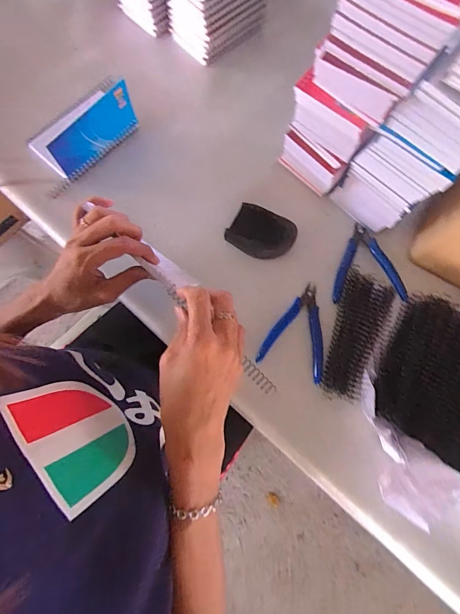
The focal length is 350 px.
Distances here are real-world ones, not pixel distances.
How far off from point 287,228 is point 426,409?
26.1 cm

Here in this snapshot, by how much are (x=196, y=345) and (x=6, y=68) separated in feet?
1.782

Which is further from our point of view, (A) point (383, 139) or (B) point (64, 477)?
(A) point (383, 139)

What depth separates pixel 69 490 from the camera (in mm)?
251

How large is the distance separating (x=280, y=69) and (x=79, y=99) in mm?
298

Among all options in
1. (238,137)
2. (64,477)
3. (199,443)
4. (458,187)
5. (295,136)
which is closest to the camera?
(64,477)

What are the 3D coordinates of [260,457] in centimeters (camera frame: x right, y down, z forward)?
(10.0, 47.6, 117.2)

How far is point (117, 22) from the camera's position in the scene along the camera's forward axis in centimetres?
52.2

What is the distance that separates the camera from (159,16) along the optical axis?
0.492 metres

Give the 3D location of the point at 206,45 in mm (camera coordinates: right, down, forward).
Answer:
(-34, -384, 480)

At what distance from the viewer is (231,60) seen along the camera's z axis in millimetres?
507

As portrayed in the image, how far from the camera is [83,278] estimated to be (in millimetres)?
345

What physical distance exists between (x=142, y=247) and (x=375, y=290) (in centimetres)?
29.6

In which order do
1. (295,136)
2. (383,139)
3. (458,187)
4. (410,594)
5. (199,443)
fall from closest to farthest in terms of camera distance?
(199,443)
(383,139)
(458,187)
(295,136)
(410,594)

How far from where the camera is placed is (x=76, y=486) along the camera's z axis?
0.846 ft

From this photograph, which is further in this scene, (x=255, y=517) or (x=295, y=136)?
(x=255, y=517)

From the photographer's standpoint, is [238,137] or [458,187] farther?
[238,137]

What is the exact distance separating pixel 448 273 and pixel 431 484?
9.68 inches

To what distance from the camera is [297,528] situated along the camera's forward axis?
110.9 cm

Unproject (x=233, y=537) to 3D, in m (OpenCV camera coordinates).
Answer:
(0.014, 0.681, 1.116)

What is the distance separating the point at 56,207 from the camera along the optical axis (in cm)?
45.8

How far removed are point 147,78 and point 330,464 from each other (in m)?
0.590

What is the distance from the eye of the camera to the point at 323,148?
0.404 metres
